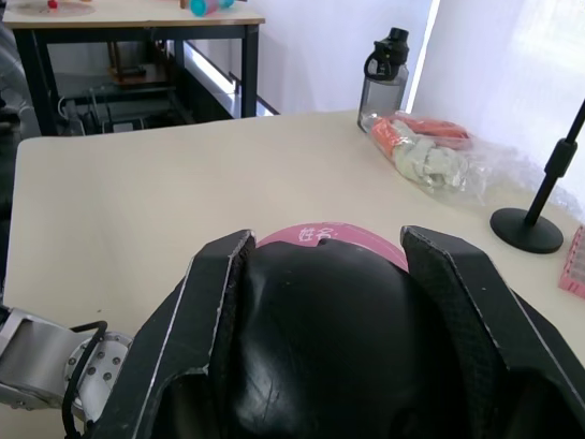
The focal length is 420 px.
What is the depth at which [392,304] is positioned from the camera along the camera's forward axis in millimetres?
74

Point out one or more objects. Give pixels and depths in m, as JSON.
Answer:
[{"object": "black handle", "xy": [320, 359], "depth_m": 0.065}]

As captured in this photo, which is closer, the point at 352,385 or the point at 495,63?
the point at 352,385

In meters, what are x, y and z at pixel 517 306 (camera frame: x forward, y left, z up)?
(0.063, -0.034, -0.013)

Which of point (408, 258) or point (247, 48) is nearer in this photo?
point (408, 258)

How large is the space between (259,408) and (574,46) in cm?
86.8

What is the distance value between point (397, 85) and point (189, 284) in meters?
0.832

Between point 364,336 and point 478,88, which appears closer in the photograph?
point 364,336

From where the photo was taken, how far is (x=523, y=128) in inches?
31.87

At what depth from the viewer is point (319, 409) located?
6.1 centimetres

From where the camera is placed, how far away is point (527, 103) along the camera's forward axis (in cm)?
79.6

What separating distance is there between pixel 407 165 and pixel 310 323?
2.277 ft

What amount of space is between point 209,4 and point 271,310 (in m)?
1.707

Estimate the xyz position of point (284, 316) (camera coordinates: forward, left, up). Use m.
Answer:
(0.069, 0.001, -0.016)

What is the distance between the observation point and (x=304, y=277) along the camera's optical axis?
0.076 m

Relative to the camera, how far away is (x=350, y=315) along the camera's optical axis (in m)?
0.070

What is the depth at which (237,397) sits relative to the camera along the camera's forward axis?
2.52 inches

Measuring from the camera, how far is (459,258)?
0.073 m
